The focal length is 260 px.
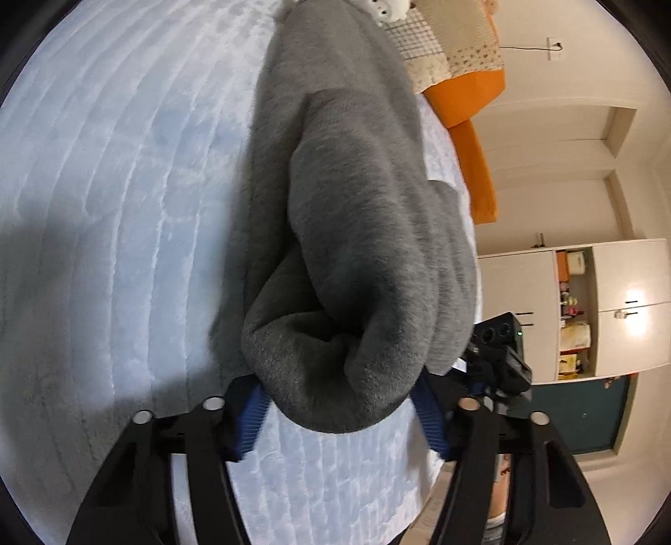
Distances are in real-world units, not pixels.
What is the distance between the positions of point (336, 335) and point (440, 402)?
0.046 meters

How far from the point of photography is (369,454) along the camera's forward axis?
19.4 centimetres

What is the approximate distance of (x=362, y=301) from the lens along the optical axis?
9.1 centimetres

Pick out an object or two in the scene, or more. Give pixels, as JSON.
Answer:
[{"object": "pale blue quilted bed", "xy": [105, 209]}]

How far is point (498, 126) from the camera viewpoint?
3.904ft

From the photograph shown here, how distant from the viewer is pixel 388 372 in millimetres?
79

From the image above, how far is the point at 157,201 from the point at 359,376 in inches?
4.07

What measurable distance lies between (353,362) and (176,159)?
0.112 m

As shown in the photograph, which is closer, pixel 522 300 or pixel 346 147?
pixel 346 147

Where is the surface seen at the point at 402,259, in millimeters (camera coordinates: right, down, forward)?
(22, -10, 84)

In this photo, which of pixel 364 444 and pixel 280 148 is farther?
pixel 364 444

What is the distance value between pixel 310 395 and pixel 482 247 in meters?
2.367

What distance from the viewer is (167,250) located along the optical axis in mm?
87

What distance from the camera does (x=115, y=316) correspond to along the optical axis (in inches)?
2.66

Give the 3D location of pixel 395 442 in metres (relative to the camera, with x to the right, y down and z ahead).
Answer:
(0.063, 0.167, 0.239)

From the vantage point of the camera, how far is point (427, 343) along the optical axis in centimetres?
8.6

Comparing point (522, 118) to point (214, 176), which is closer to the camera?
point (214, 176)

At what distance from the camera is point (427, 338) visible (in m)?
0.086
